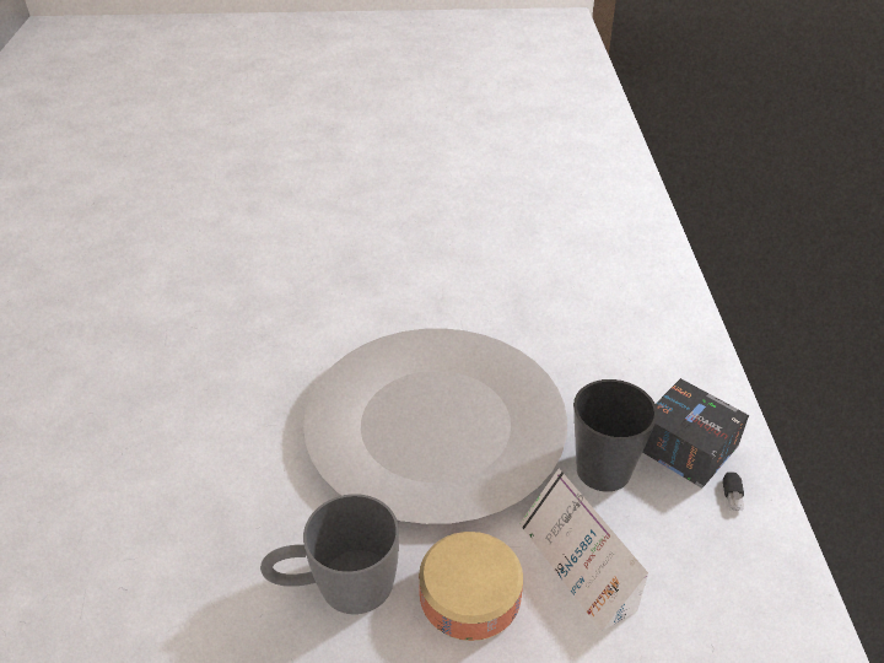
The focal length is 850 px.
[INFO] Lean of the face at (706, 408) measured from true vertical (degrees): 90
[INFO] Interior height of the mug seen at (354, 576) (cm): 6.8
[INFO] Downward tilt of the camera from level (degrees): 42
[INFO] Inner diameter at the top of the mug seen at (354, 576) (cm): 7.1
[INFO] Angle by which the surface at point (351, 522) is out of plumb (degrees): 5
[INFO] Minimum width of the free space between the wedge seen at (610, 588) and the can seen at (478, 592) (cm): 3.4
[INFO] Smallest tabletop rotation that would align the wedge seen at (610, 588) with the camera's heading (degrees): 29
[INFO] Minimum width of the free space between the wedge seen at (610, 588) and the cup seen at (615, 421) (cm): 3.4
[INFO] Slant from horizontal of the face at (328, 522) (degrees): 86
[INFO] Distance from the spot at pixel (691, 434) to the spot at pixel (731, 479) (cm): 5.6
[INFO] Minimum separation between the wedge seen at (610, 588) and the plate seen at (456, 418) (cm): 1.2
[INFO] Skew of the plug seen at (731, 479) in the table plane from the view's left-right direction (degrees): 83
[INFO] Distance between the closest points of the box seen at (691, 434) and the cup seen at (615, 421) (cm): 1.2
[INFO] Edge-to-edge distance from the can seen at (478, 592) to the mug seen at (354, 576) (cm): 1.9
